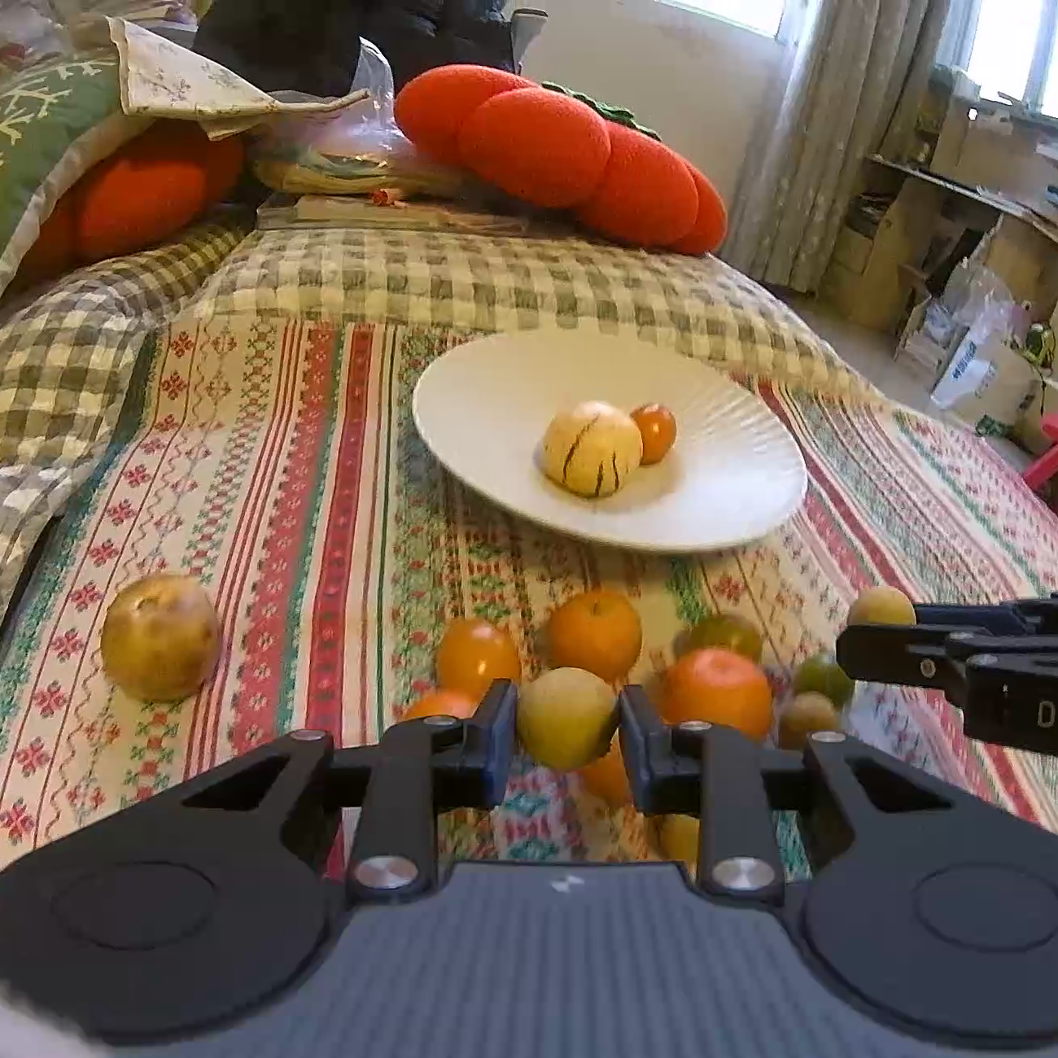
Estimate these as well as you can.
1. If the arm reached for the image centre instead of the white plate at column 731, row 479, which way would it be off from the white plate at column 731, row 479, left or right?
left
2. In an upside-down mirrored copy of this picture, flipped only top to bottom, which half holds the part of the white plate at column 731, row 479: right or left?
right
